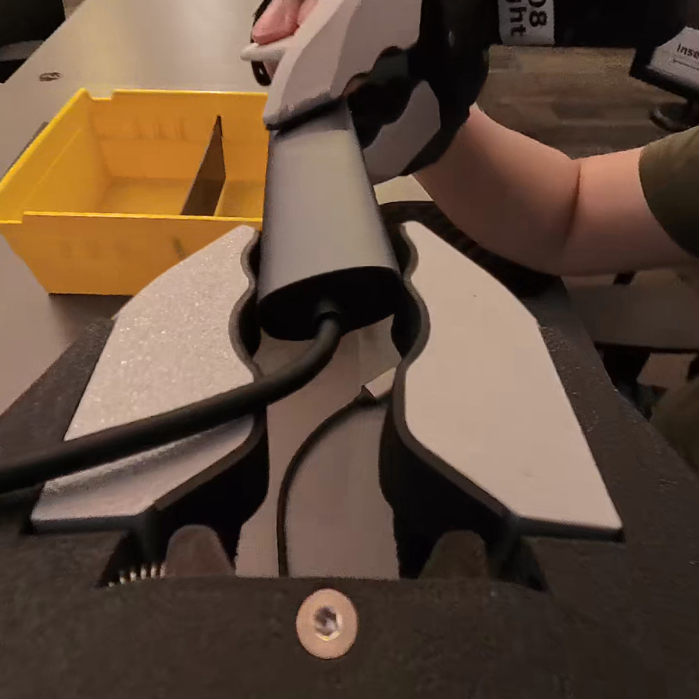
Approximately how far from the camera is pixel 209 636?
0.053m

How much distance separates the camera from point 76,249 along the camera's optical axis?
0.400 meters

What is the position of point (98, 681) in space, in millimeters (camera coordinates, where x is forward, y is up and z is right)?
(50, -28, -22)

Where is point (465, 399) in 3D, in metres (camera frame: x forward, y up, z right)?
(0.082, -0.007, 0.017)

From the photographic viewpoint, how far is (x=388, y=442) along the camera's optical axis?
8.2 centimetres

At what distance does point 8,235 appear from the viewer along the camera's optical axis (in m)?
0.383

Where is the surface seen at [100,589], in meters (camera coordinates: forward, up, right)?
(0.056, -0.023, -0.025)

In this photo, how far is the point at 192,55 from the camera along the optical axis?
0.842 metres

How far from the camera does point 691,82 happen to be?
70.0 centimetres

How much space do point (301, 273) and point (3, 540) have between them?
2.34 inches

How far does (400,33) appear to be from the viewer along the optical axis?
0.575 feet

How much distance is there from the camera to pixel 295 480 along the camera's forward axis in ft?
1.200

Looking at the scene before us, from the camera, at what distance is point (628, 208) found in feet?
1.277
